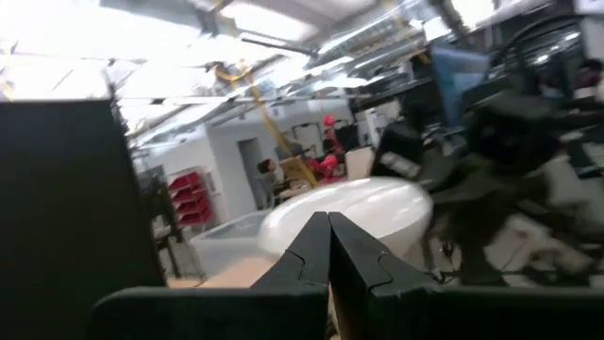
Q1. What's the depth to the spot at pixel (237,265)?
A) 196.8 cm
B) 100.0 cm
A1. B)

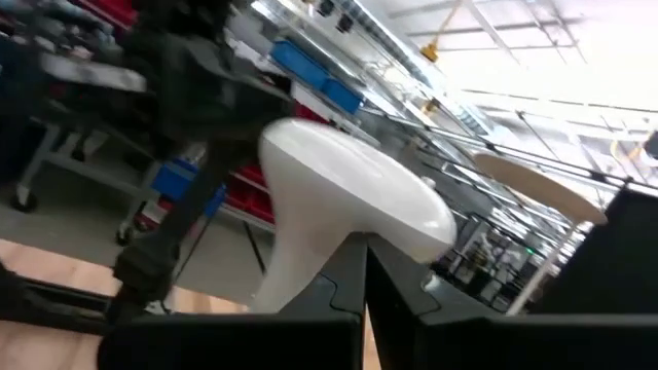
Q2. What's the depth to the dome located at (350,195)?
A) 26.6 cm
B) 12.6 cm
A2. B)

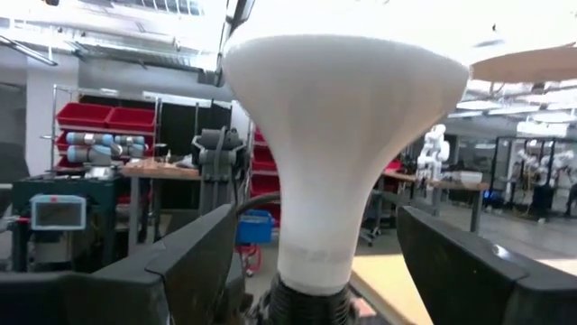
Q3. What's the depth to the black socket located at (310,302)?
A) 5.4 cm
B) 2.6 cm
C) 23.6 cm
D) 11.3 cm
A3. D)

